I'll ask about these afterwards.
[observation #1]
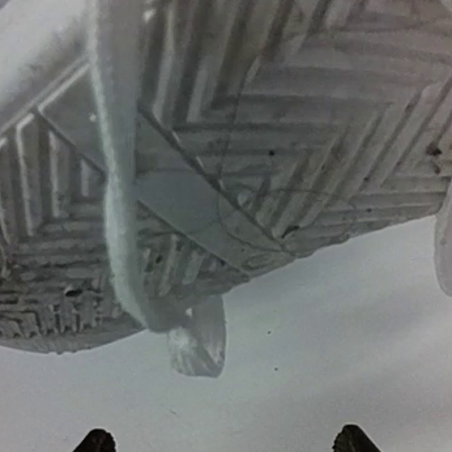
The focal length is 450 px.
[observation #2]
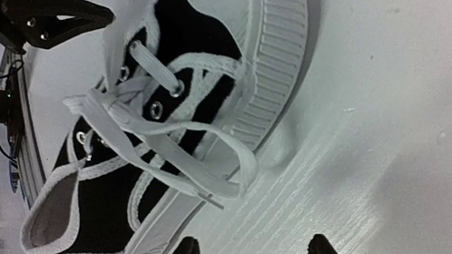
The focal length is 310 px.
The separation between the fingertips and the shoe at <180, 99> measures 7.5 cm.
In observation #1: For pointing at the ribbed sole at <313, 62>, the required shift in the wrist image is up.
